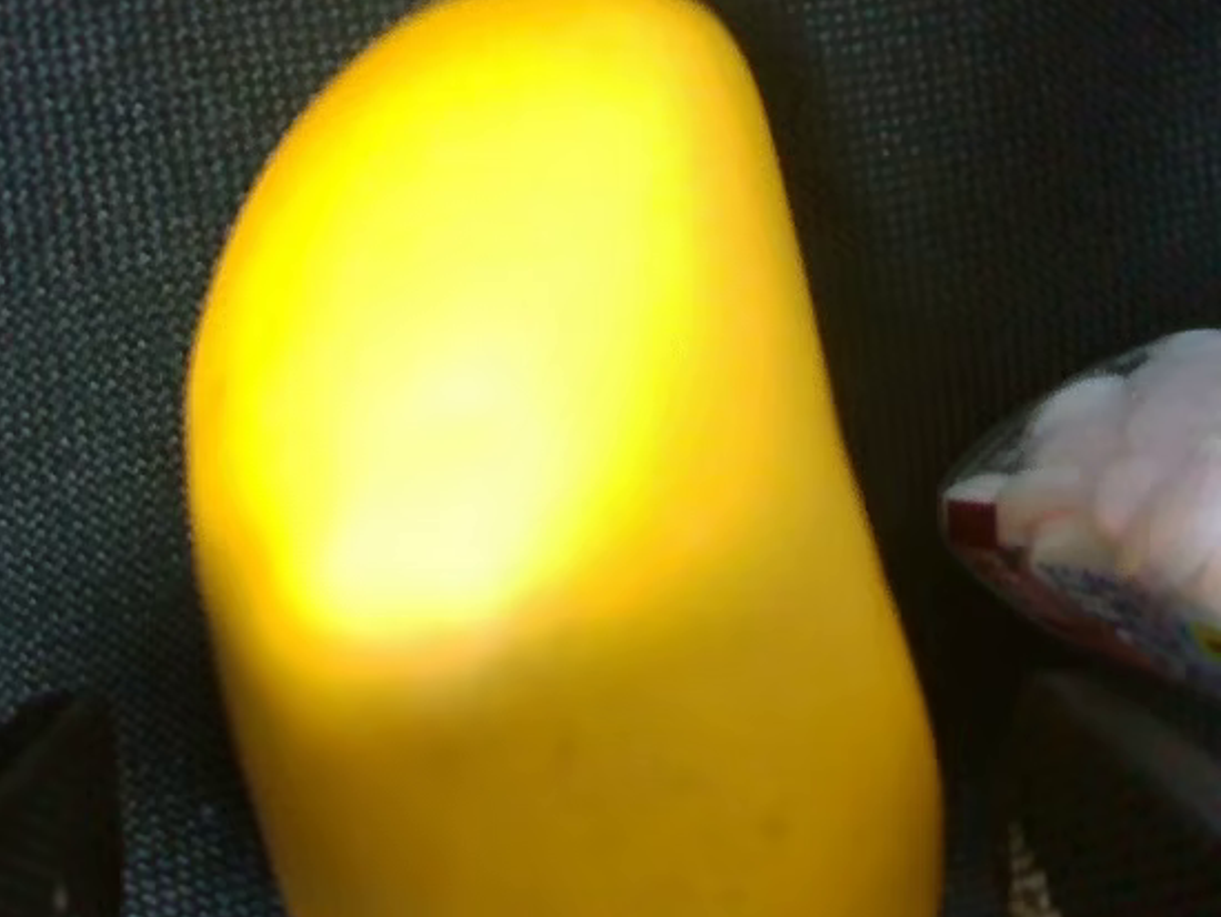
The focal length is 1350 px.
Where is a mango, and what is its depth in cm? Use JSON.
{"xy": [567, 678], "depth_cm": 10.3}
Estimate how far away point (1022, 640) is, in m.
0.163
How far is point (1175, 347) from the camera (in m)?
0.154
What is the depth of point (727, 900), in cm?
10.5
